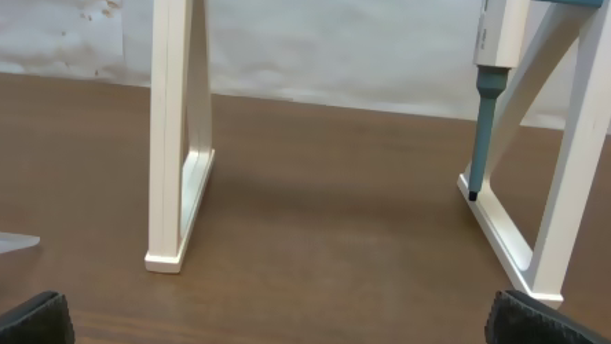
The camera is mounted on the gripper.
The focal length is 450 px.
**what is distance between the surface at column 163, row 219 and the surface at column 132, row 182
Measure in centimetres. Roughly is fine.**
12 centimeters

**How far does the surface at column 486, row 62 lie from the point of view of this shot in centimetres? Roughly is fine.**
27 centimeters

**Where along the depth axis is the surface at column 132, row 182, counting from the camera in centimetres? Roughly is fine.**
42 centimeters

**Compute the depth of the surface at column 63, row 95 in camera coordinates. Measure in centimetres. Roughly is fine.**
56 centimeters

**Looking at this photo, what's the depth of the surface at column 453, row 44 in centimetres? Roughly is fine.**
60 centimeters

